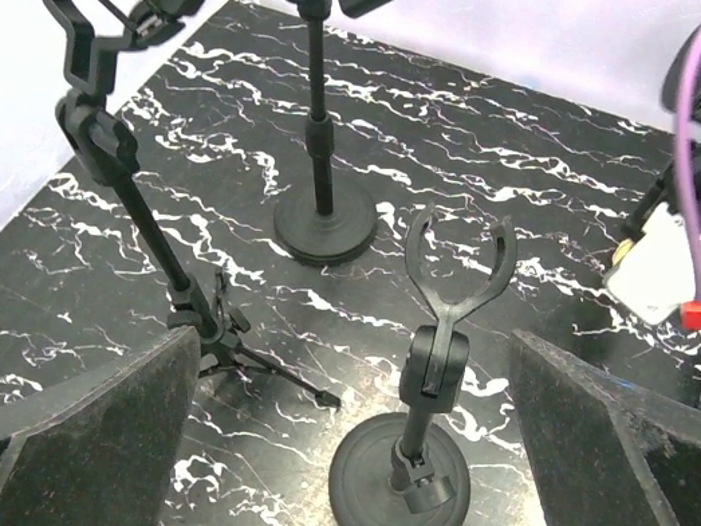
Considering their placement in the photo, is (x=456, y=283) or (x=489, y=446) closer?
(x=489, y=446)

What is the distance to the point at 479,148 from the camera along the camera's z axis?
2.026 feet

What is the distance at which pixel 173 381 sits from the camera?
130 mm

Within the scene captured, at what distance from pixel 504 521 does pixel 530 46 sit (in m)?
0.547

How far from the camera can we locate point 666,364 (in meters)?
0.480

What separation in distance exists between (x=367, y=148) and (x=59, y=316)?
0.372 m

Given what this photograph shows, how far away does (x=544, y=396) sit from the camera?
0.396 feet

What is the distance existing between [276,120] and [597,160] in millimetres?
382

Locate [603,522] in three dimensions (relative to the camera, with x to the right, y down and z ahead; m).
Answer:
(0.045, 0.046, 0.090)

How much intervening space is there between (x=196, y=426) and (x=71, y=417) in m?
0.398

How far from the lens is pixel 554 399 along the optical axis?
0.377ft

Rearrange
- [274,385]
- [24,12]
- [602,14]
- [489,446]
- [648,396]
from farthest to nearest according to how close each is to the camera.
[602,14] > [24,12] > [274,385] > [489,446] > [648,396]

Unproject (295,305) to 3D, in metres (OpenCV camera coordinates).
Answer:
(-0.053, 0.041, 0.514)

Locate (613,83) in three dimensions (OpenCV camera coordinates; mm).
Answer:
(322, -219, 639)

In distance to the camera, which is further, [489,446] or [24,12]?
[24,12]

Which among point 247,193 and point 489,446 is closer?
point 489,446

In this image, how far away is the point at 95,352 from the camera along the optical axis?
0.492 m

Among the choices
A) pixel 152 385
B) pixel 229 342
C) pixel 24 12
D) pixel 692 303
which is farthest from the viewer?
pixel 24 12

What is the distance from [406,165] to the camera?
0.605 meters

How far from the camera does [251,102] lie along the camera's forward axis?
0.659 meters

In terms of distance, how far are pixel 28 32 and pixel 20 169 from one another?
0.453 ft

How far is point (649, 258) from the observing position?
0.309 meters

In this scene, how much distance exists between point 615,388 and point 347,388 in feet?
1.271
